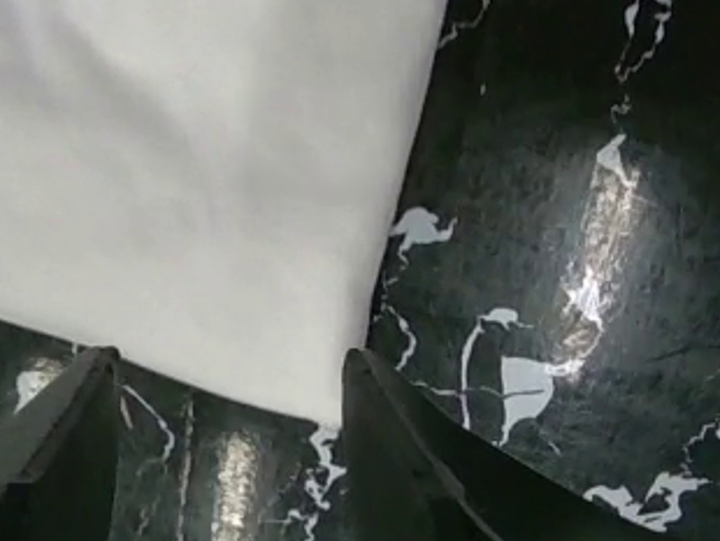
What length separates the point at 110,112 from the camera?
205 millimetres

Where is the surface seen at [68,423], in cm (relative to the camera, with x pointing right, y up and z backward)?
(-3.4, -1.8, -10.4)

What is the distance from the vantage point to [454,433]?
0.107m

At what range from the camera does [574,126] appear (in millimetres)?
202

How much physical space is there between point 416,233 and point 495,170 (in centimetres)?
2.5

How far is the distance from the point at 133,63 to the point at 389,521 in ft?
0.419

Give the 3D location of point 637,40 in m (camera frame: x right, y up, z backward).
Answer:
(0.055, 0.046, -0.190)

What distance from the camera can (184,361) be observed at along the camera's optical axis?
23.1 centimetres

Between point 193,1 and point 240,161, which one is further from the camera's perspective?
point 240,161

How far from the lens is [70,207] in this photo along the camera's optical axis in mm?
219

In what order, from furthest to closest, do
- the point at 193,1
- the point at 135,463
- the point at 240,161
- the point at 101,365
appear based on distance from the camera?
the point at 135,463
the point at 240,161
the point at 193,1
the point at 101,365

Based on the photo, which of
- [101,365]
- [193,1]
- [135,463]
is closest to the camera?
[101,365]

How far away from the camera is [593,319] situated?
0.721 ft

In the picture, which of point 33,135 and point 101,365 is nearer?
point 101,365

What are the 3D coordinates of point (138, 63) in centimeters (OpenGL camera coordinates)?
(-4.9, 4.6, -19.7)

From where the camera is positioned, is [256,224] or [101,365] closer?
[101,365]

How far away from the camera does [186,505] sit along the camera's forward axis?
0.950 ft

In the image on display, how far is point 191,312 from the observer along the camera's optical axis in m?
0.222

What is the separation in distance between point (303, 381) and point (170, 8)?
91 mm

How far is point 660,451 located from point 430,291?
6.6cm

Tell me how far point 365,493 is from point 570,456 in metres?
0.122

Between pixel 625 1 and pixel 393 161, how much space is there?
56 millimetres

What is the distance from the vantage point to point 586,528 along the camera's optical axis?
0.078 metres
